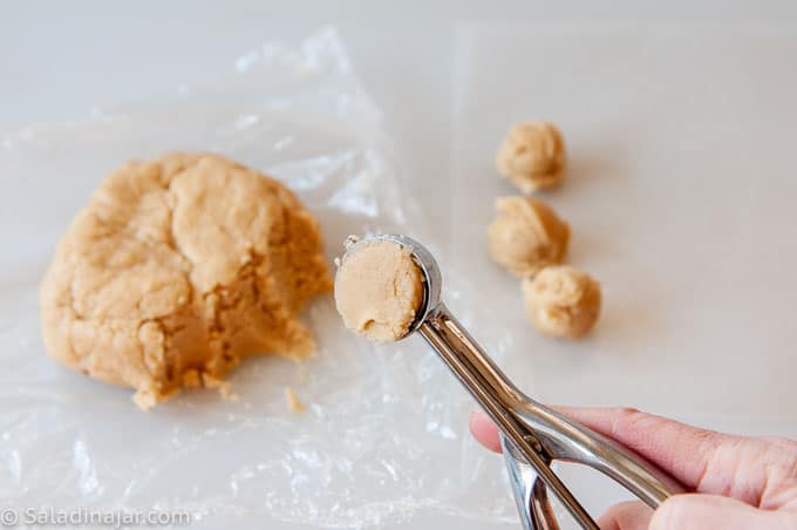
Can I get the width of the cookie dough at (183, 276)? 135 mm
